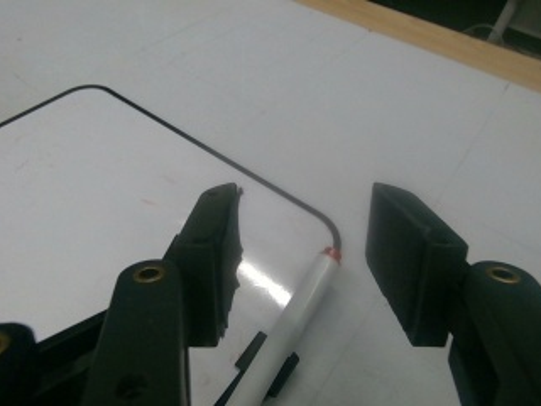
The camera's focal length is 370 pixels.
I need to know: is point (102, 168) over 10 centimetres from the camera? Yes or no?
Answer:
yes
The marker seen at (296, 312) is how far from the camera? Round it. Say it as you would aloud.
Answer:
fifteen centimetres
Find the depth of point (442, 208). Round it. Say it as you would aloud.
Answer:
nineteen centimetres
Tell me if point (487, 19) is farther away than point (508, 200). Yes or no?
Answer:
yes
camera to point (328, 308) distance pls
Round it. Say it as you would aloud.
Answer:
sixteen centimetres
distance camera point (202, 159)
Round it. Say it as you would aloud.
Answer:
twenty-one centimetres
